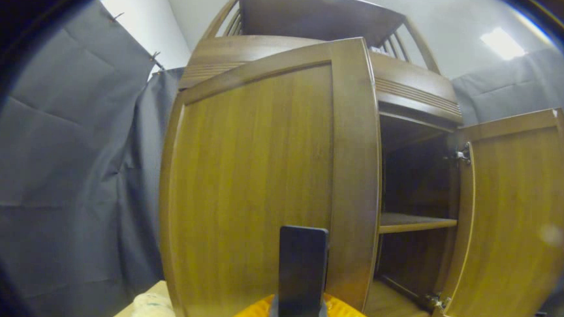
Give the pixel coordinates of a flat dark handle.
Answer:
[301,276]

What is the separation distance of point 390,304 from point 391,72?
25.92 inches

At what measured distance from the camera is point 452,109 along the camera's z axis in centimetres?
34.7

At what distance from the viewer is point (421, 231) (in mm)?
441

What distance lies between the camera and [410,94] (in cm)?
34.0

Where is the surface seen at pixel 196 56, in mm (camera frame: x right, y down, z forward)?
(-161, -226, 330)

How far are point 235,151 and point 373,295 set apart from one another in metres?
0.611

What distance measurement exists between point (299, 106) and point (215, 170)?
11.5cm

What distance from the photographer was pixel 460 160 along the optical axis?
346mm

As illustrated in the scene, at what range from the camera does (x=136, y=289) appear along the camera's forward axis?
674mm

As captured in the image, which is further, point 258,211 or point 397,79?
point 397,79

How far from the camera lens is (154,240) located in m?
0.849

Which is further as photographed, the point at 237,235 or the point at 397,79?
the point at 397,79

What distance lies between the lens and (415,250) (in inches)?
17.42

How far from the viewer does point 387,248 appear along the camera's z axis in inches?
22.61

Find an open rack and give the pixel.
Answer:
[311,15]

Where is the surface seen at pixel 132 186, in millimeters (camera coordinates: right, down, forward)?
(-810, 132, 911)

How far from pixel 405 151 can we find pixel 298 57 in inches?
20.44

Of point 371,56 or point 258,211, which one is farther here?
point 371,56
